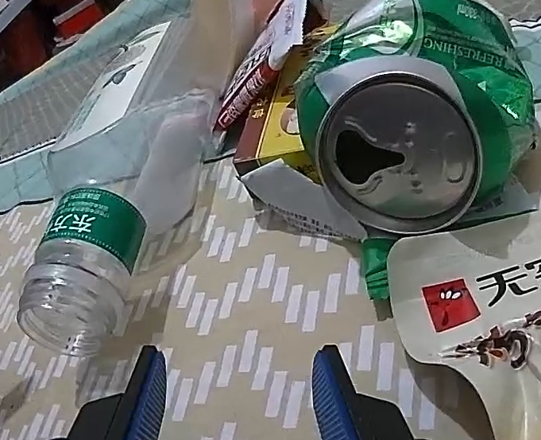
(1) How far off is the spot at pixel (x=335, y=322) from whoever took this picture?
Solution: Approximately 6.4 inches.
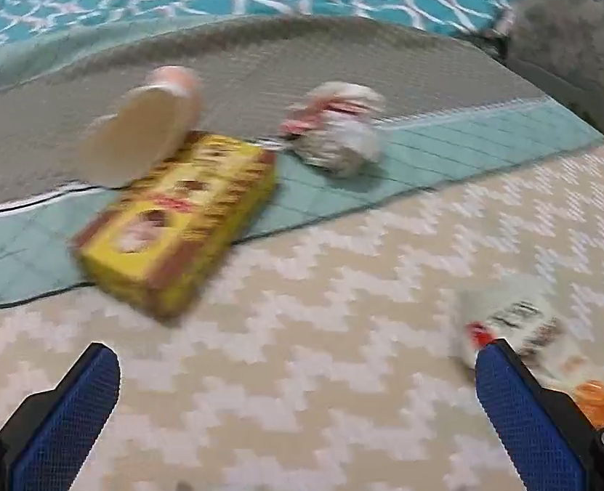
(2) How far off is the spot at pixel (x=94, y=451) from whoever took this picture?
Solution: Approximately 6.0 inches.
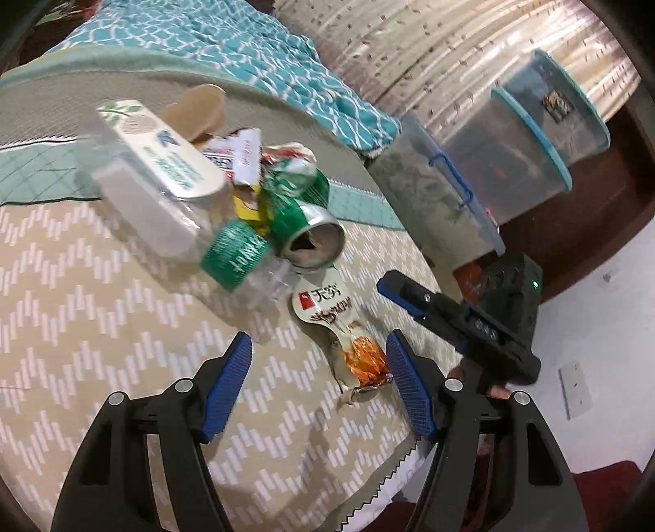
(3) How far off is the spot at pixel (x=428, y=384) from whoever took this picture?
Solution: Approximately 3.0 inches.
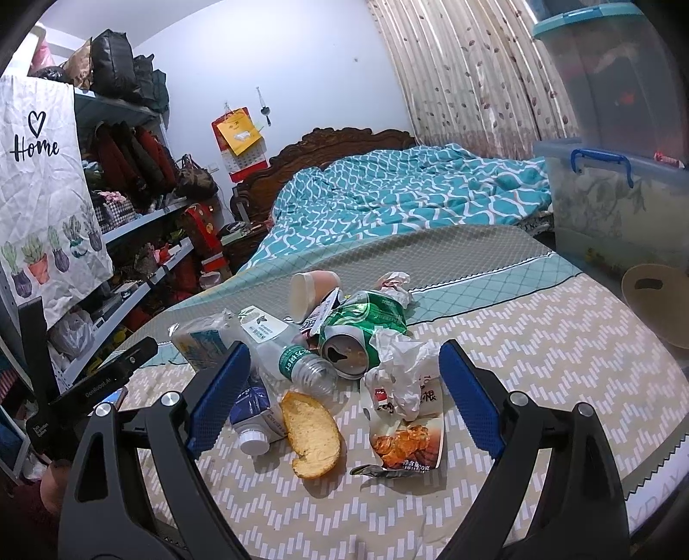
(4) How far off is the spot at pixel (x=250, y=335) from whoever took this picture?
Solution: Approximately 12.3 inches.
